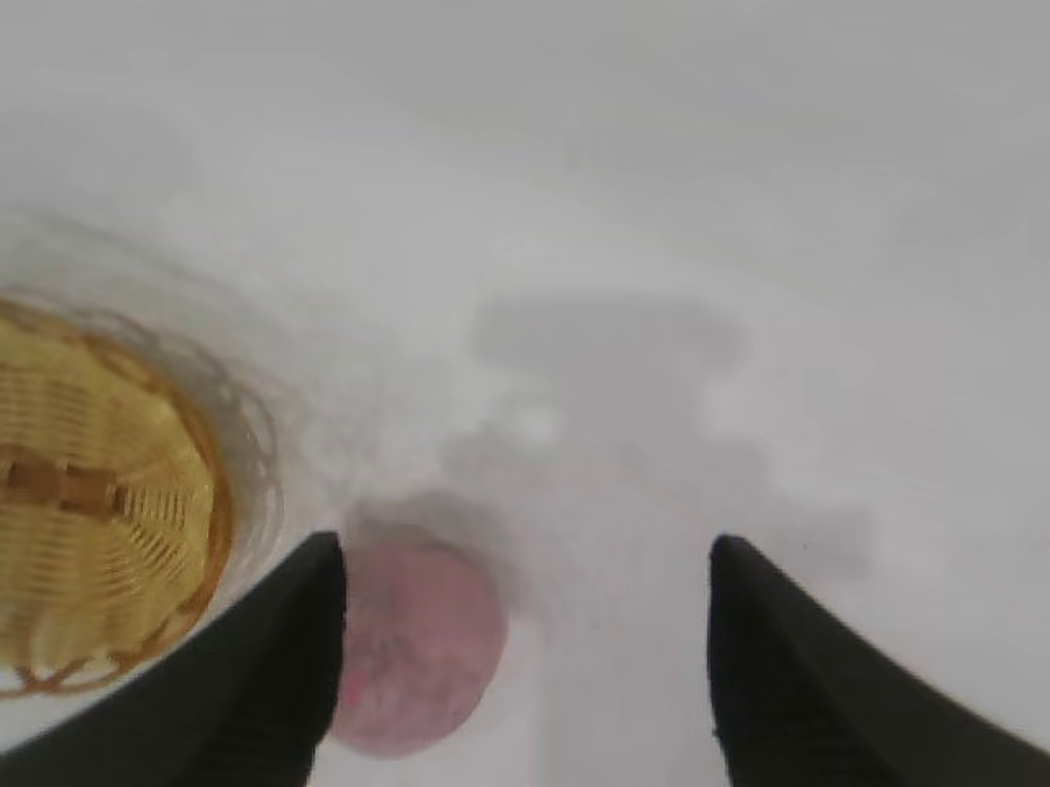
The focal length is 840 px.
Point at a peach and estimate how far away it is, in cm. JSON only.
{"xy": [425, 645], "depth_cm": 22.9}
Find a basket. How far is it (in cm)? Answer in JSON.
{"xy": [99, 515], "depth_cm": 27.1}
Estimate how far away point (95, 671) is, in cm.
24.8
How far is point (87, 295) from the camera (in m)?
0.286
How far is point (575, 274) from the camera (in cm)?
27.3
